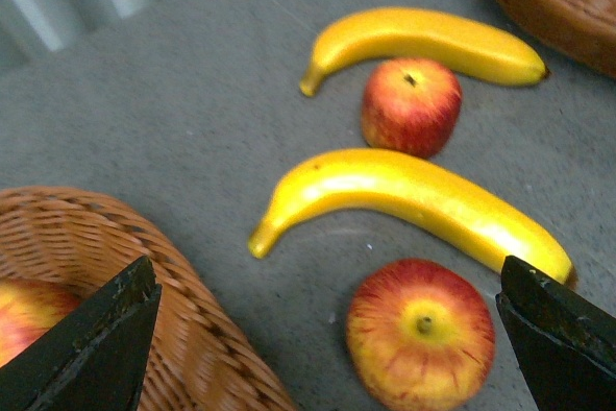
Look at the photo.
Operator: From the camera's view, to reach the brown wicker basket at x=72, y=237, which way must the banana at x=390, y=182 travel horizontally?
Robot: Left.
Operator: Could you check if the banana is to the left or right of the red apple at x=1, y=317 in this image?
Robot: Right.
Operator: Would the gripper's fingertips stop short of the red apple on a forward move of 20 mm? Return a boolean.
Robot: True
